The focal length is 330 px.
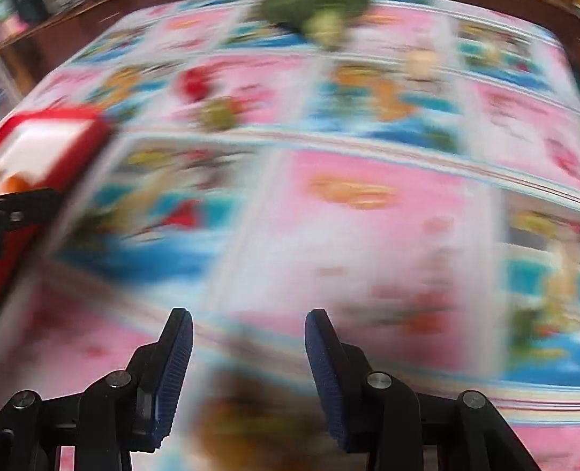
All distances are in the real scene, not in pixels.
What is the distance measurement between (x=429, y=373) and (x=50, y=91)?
535 mm

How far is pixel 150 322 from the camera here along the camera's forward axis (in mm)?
158

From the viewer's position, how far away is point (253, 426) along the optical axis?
0.127 m

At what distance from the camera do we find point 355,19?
342mm

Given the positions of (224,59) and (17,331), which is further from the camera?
(224,59)

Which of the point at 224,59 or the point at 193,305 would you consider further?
the point at 224,59

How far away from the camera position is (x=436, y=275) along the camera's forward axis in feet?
0.526

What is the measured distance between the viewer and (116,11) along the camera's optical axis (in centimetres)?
103.1

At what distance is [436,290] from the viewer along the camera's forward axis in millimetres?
155

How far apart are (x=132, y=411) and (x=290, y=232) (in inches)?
5.17

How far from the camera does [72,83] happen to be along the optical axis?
1.163 feet

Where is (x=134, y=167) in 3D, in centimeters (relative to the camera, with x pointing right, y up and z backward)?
(-11.7, 5.2, -22.8)

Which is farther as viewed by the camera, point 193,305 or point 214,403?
point 193,305

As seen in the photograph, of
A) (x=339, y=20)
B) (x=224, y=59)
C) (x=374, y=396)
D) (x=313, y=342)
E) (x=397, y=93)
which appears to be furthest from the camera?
(x=224, y=59)

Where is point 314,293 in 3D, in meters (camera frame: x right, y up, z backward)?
(0.012, -0.029, -0.161)

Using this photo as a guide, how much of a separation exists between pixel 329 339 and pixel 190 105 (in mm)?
246

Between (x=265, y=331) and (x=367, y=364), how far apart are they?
74 mm

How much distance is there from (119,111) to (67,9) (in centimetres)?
146.5

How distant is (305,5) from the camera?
281 millimetres

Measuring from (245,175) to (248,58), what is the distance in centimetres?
17.8

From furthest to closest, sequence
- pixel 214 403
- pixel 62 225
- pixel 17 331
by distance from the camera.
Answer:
pixel 62 225 > pixel 17 331 > pixel 214 403

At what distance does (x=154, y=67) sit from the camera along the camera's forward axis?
33.3cm

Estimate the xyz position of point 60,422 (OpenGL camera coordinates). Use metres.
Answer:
(-0.054, -0.047, -0.056)
